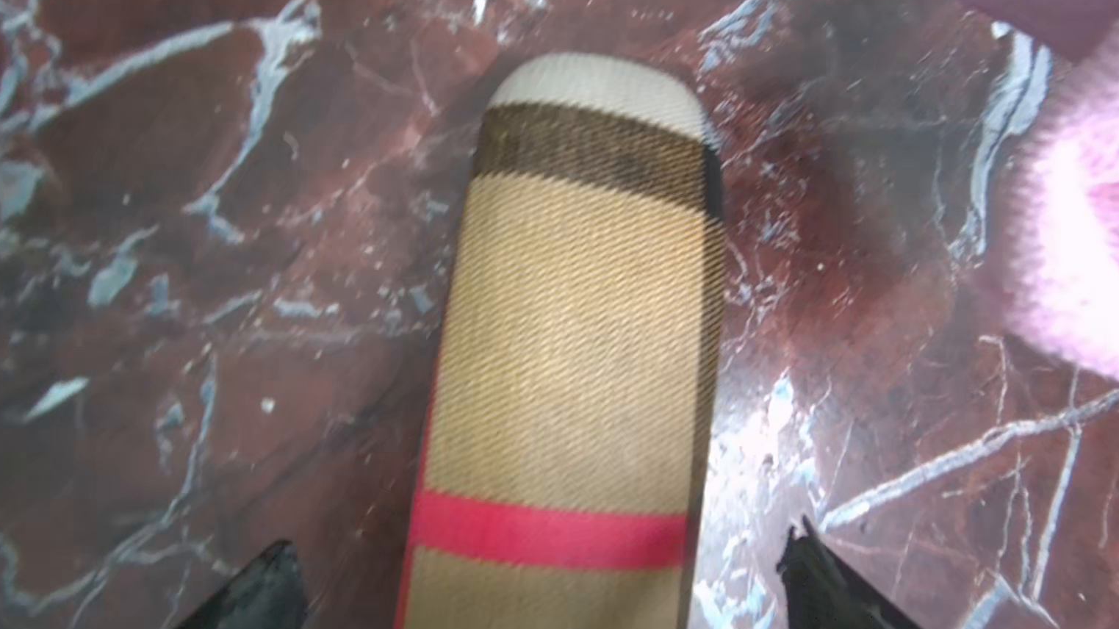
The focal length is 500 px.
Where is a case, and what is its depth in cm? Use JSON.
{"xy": [569, 337], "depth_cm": 9.7}
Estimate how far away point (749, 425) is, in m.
0.141
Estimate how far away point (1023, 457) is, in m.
0.152
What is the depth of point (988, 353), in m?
0.155
